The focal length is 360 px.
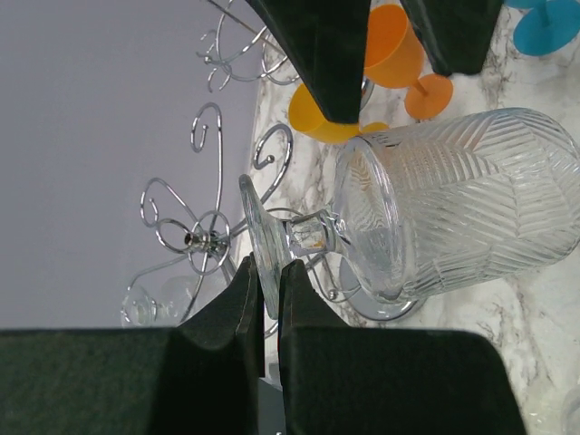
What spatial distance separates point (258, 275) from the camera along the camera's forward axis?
120 millimetres

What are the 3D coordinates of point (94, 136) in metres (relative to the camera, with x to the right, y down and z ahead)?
(-0.334, -0.144, 0.593)

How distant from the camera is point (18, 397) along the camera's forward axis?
30 millimetres

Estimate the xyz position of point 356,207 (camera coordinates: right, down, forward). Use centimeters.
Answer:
(2.3, -0.5, 12.8)

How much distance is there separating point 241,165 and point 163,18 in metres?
0.329

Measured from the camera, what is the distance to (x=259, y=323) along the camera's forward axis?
0.091 metres

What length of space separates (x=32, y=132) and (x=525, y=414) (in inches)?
29.62

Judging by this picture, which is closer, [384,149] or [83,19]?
[384,149]

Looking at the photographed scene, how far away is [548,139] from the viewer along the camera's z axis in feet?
0.392

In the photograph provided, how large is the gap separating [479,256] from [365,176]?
1.85 inches

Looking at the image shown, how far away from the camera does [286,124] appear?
2.492 feet

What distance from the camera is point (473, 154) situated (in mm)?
119

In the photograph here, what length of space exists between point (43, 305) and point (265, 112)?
571mm

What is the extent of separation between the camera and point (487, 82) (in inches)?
19.42

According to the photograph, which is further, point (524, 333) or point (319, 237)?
point (524, 333)

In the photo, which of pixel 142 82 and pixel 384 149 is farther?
pixel 142 82

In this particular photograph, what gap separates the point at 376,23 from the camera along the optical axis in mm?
453
